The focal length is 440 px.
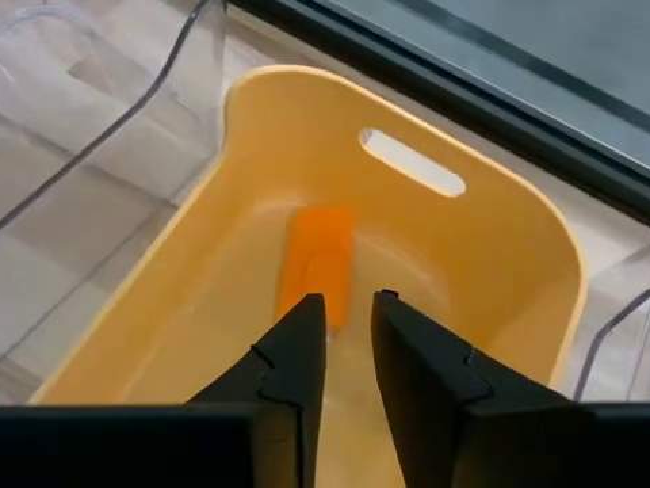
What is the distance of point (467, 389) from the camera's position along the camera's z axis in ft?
0.20

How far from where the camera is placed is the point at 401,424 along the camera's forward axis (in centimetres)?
8.4

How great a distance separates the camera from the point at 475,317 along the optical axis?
0.21m

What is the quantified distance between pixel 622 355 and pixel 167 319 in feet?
0.76

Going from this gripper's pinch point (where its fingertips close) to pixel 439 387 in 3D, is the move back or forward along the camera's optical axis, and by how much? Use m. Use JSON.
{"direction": "back", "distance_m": 0.045}

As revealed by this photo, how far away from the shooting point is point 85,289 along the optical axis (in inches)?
8.23

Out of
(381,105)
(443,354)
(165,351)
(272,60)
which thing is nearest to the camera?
(443,354)

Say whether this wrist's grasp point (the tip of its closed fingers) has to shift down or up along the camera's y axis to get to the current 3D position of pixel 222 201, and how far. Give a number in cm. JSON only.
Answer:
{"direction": "up", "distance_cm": 3.7}

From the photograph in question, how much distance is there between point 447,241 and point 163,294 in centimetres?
13.1

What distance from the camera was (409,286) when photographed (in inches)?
9.04

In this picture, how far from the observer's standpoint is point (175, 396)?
192 mm

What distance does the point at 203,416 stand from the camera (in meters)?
0.04

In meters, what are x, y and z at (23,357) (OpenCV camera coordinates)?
(-0.134, 0.050, 0.192)

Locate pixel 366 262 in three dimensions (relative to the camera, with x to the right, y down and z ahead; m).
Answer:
(0.021, 0.009, 0.226)

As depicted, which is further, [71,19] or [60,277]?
[71,19]

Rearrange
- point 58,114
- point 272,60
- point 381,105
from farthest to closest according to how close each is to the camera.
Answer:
point 272,60 > point 58,114 > point 381,105

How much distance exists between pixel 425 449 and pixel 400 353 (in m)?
0.02

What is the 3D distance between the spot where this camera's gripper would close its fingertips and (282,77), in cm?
10.5

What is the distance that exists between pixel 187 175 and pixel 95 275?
7.0 cm

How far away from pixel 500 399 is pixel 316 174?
164 mm

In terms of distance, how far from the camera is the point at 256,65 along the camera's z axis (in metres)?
0.28

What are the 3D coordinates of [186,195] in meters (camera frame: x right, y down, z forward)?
(-0.074, -0.026, 0.235)

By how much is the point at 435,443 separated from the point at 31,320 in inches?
7.91

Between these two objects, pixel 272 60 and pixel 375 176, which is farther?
pixel 272 60

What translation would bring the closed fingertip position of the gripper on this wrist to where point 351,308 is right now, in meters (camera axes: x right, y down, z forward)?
(0.004, 0.013, 0.110)

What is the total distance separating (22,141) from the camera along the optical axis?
22.7 centimetres

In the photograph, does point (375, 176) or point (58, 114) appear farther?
point (58, 114)
